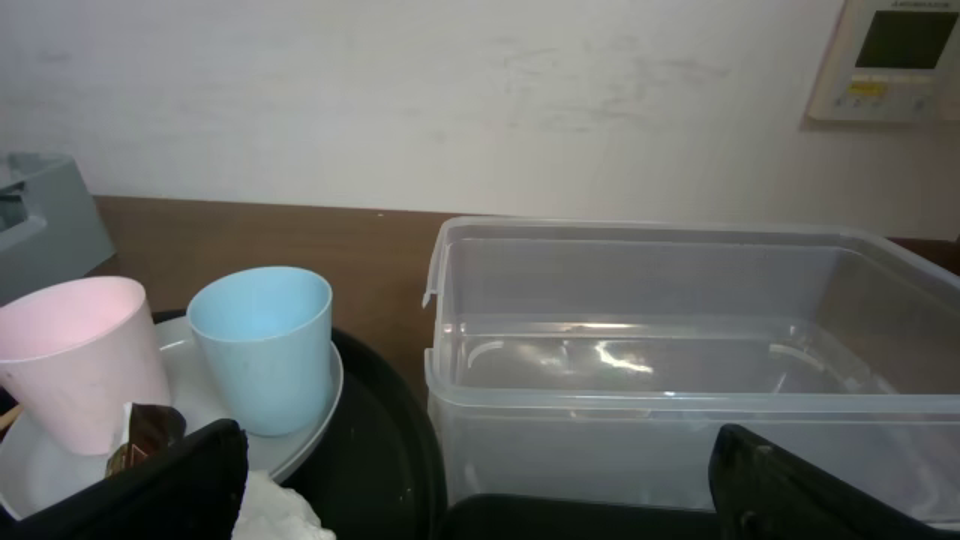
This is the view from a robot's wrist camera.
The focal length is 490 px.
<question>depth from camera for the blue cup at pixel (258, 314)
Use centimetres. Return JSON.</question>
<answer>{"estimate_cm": 29.9}</answer>
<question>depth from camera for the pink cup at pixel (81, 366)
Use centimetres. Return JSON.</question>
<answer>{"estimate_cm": 24.0}</answer>
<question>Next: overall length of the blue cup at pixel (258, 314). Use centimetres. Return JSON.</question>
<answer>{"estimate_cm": 9.8}</answer>
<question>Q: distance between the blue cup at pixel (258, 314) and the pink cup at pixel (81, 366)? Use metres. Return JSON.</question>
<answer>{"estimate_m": 0.089}</answer>
